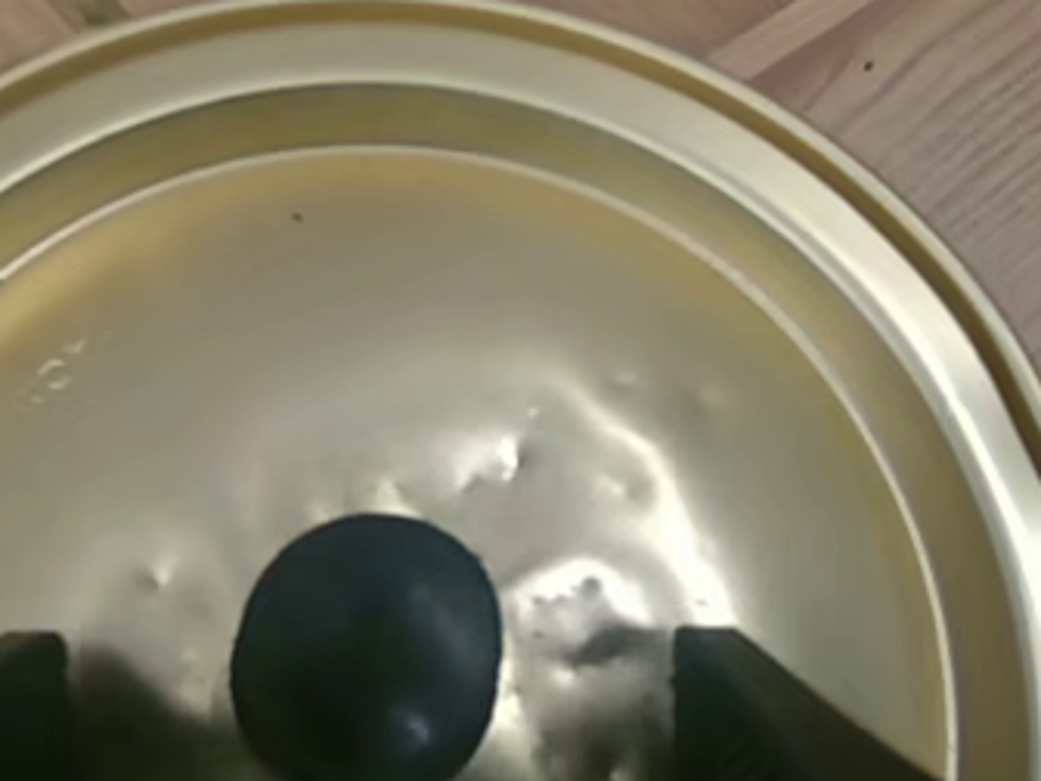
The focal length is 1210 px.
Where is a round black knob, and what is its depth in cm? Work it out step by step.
Location: (370, 643)
Edges: (240, 630), (496, 694)
Size in pixels = √((496 - 240)² + (694 - 630)²) = 264 px
Physical size ≈ 2.3 cm
Depth = focal length × physical size / size in pixels = 1210 × 2.3 / 264 = 10.5 cm
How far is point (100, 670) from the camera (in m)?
0.128
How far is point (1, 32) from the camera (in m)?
0.233
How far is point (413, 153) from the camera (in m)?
0.156
